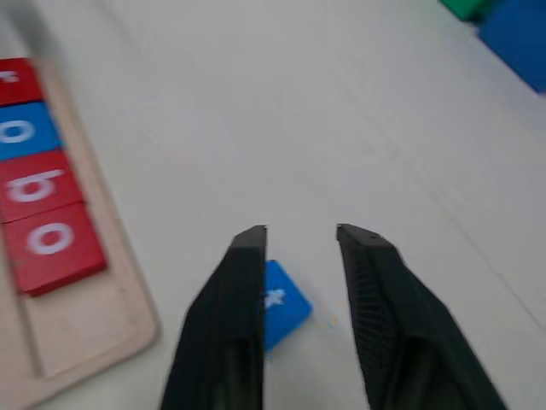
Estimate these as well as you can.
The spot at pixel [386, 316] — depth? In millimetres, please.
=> About 65mm.
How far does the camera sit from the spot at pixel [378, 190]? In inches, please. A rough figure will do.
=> Looks like 8in.
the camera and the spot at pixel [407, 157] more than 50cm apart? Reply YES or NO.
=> NO.
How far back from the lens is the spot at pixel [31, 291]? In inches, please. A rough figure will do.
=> About 5in.
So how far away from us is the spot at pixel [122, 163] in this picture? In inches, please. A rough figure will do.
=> Roughly 7in.
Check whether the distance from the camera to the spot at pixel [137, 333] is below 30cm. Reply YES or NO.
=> YES.
